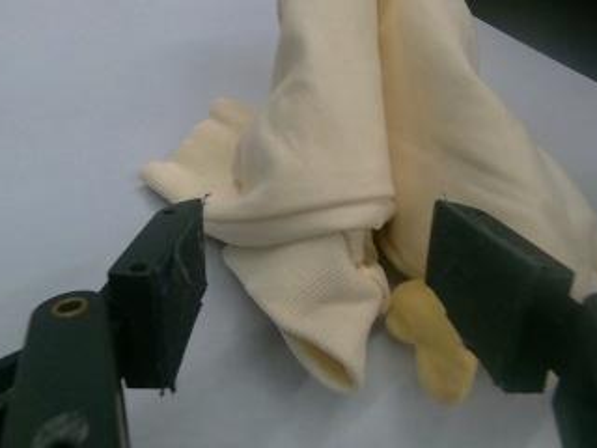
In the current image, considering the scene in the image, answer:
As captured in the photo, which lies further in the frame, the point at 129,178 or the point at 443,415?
the point at 129,178

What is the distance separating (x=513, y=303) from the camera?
7.3 centimetres

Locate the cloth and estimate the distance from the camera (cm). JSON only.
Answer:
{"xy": [347, 159], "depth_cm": 13.5}

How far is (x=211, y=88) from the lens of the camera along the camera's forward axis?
0.807ft

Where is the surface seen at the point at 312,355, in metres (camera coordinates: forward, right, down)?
(0.131, 0.004, 0.042)

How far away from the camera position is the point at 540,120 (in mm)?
330

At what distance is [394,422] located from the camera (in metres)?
0.142

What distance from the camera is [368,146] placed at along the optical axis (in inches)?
5.44

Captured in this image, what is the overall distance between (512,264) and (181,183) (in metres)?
0.142

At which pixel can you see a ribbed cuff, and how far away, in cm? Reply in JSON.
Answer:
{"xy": [319, 308], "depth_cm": 13.2}

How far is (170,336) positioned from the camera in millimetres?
76

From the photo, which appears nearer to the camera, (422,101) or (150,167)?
(422,101)

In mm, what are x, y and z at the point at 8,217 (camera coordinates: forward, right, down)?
(152, -114, -3)

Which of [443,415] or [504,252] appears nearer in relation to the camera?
[504,252]

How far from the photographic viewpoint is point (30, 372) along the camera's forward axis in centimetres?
5.3

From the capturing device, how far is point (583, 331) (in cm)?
6.4

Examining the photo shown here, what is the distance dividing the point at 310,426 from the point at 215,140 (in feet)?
0.437

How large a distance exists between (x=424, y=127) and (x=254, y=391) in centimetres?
10.8

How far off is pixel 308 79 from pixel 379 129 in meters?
0.030
